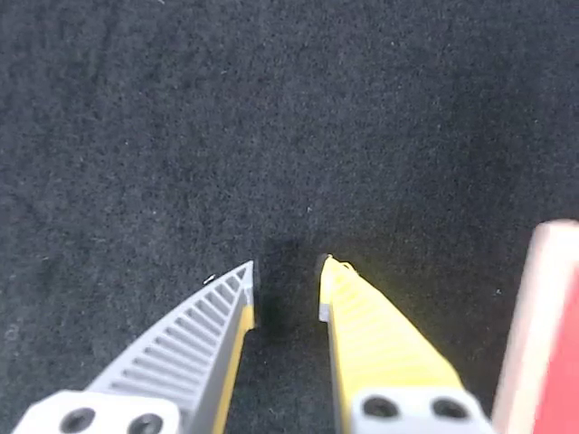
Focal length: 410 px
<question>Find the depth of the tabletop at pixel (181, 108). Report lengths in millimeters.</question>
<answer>The tabletop at pixel (181, 108) sits about 137 millimeters away.</answer>
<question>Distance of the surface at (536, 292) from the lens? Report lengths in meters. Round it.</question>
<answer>Its depth is about 0.14 meters.</answer>
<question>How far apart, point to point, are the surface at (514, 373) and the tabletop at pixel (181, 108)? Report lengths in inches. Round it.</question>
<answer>I get 6 inches.</answer>
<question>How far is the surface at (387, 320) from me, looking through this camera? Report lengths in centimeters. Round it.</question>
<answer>Around 10 centimeters.</answer>
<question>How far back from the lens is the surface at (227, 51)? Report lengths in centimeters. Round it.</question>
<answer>I'd estimate 14 centimeters.</answer>
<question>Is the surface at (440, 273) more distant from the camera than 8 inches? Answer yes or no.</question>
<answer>no</answer>
